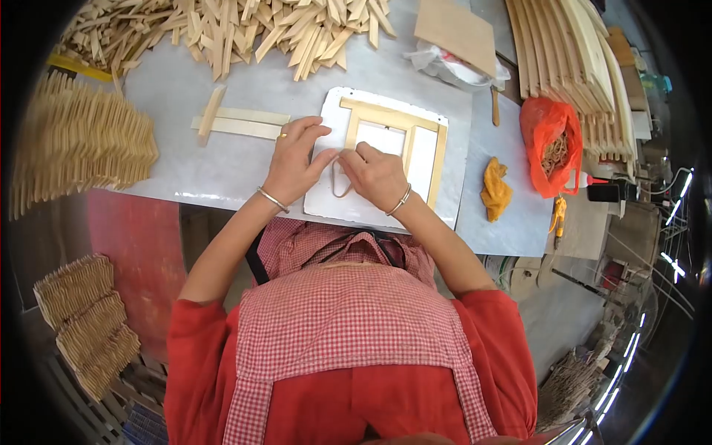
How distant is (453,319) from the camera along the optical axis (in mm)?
225

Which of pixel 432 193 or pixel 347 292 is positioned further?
pixel 432 193

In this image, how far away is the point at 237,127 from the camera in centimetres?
31.6

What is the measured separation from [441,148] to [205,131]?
41.8 cm

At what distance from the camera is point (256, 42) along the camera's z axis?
0.911 ft

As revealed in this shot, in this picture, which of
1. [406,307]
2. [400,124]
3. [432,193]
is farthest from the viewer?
[432,193]

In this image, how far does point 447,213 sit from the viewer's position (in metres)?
0.42

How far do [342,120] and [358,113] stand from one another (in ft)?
0.10

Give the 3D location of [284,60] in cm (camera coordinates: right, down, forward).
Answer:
(-12.3, -27.3, 30.3)

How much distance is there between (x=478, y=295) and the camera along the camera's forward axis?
10.39 inches

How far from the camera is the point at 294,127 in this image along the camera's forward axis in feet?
0.96

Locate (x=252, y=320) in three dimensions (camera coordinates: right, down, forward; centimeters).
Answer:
(-10.4, 9.8, 19.3)

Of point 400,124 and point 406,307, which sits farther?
point 400,124

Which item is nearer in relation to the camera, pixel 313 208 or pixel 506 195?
pixel 313 208

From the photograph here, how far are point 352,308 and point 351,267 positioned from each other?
0.210 feet

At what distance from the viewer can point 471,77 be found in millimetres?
328

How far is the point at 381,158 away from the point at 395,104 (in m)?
0.14

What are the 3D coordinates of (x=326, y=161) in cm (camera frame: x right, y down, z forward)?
(-4.2, -8.5, 31.1)

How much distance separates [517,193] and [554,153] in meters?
0.18

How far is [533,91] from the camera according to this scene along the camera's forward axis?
0.36m

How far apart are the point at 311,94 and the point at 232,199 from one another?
0.720ft

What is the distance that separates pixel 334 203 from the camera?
372 mm

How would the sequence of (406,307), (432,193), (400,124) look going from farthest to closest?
(432,193) > (400,124) > (406,307)
